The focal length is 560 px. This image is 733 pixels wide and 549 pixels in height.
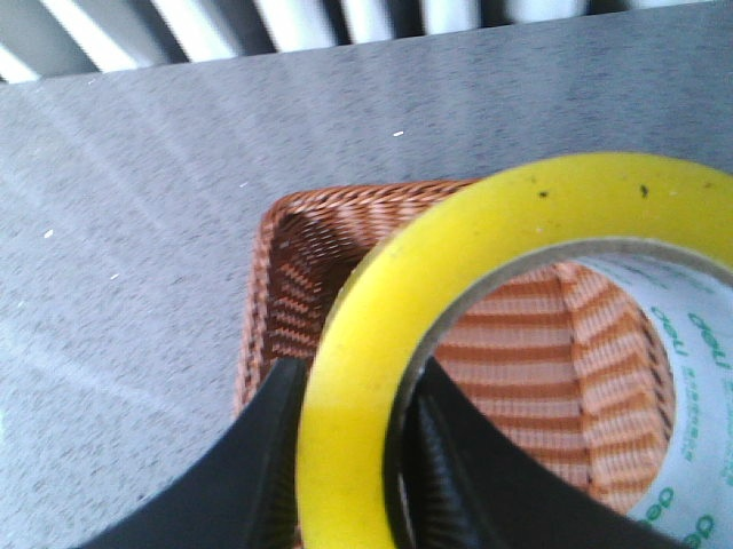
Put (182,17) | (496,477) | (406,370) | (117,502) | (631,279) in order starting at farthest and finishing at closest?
(182,17) → (117,502) → (631,279) → (406,370) → (496,477)

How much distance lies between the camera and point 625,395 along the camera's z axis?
0.320 metres

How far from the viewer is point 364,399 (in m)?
0.092

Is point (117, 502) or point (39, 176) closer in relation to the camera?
point (117, 502)

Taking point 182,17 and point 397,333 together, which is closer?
point 397,333

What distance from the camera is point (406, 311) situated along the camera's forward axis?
0.091 m

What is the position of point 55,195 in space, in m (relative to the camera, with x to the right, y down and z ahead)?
(-0.295, -0.051, 0.536)

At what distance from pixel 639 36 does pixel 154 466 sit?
0.535m

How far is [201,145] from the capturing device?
53.2 centimetres

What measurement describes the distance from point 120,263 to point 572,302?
0.369 meters

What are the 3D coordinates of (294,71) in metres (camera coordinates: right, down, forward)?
(-0.071, -0.175, 0.553)

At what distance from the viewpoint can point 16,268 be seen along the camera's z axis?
0.506m

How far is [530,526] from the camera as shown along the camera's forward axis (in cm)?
6.2

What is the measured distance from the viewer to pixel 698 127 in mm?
456

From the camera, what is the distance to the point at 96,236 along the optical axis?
50.6cm

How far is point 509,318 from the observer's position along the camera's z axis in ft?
1.302

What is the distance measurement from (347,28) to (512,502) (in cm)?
54.8

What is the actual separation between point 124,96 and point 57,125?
7.3cm

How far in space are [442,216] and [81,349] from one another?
44.8cm

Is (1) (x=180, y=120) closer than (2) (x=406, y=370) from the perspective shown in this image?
No

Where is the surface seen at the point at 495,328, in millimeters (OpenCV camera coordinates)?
(90, 56, 395)

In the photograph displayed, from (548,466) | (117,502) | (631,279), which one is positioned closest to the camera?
(631,279)

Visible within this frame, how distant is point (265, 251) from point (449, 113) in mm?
217
